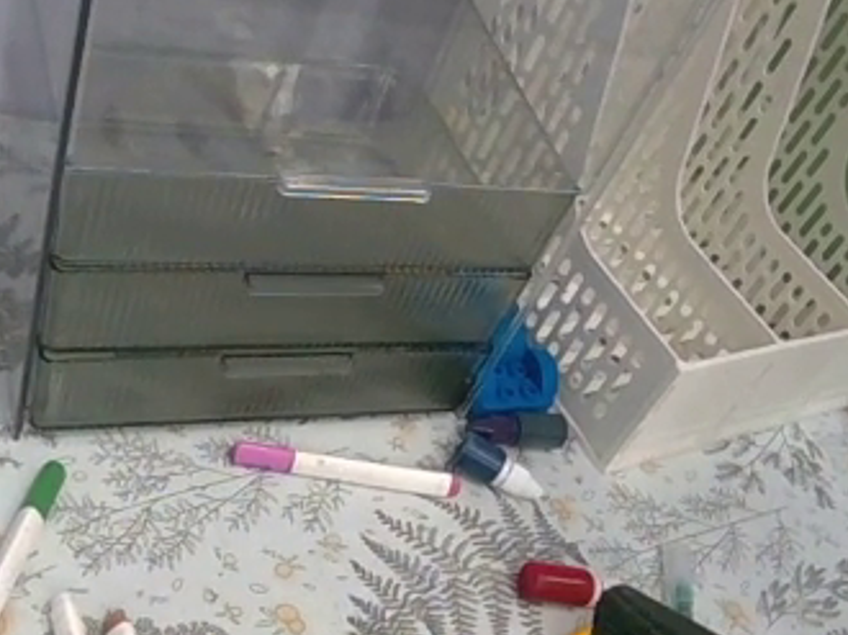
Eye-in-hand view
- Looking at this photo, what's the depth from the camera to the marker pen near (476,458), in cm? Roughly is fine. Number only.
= 59
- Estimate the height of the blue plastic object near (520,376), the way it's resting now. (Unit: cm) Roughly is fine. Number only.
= 6
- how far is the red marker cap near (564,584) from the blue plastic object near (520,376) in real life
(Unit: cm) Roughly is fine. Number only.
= 14
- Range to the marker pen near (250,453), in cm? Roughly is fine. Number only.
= 56
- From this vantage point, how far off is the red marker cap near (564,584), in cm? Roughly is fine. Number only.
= 55
